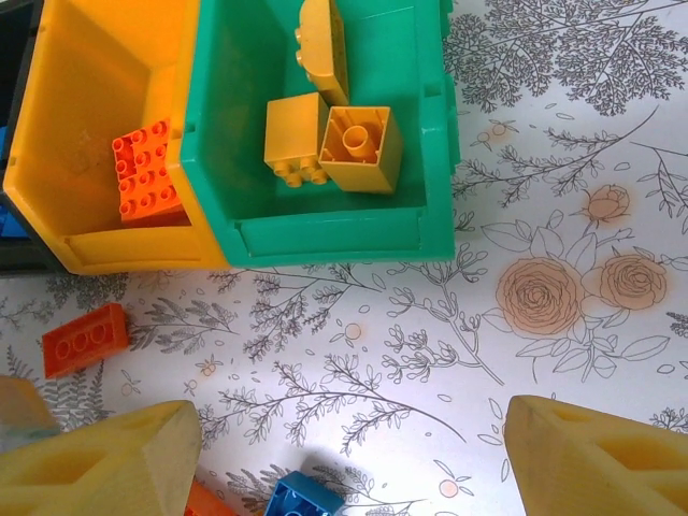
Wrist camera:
Query: A stop to keep the red-orange lego @ (x=94, y=338) from being shoved away by the gripper should go on which side of the red-orange lego @ (x=94, y=338), left or right, in the camera's view?
Result: Left.
Query: Scanning this image left to right, as in English, would you reach the red-orange lego @ (x=94, y=338) before or after the centre?
Result: Before.
